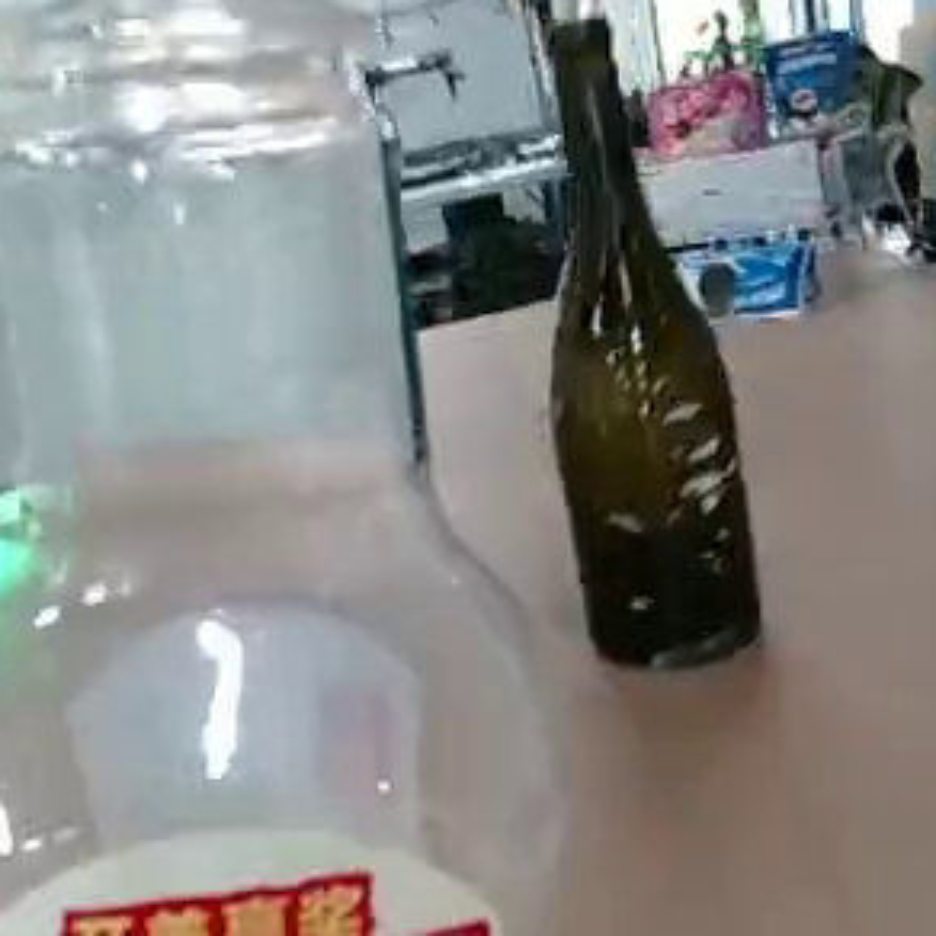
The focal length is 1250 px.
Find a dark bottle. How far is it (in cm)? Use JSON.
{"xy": [642, 389], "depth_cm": 55.8}
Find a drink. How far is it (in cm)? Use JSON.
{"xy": [229, 815], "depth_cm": 8.7}
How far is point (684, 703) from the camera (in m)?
0.559
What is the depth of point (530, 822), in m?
0.099
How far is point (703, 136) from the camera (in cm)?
138.2
